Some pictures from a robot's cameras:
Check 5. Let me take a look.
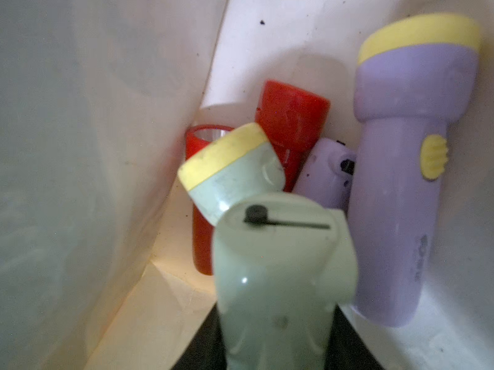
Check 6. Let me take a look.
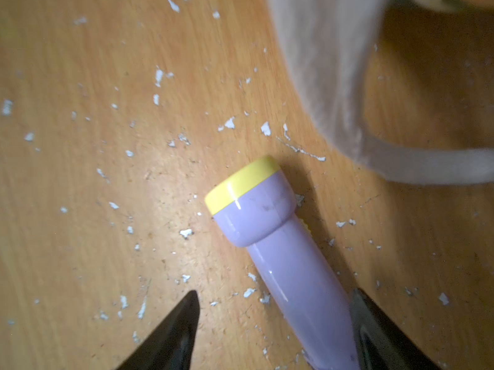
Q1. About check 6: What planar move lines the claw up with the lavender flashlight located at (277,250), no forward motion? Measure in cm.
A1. 0.1 centimeters to the right and 1.2 centimeters up to line up with the lavender flashlight located at (277,250).

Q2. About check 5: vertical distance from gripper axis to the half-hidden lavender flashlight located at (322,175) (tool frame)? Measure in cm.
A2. About 3.6 centimeters up.

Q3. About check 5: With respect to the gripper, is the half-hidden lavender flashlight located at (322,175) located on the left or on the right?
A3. Right, I think.

